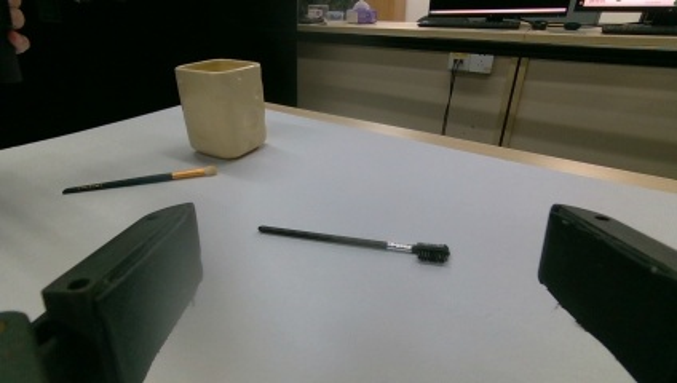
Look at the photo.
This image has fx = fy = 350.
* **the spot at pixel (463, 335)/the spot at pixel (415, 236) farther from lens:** the spot at pixel (415, 236)
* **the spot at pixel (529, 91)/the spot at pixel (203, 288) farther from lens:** the spot at pixel (529, 91)
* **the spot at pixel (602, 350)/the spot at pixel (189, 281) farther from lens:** the spot at pixel (602, 350)
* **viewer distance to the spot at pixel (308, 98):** 189.3 cm
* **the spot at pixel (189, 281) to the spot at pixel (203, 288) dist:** 18.7 cm
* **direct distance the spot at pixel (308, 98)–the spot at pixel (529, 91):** 106.3 cm
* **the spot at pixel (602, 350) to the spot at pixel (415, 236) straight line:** 14.3 cm
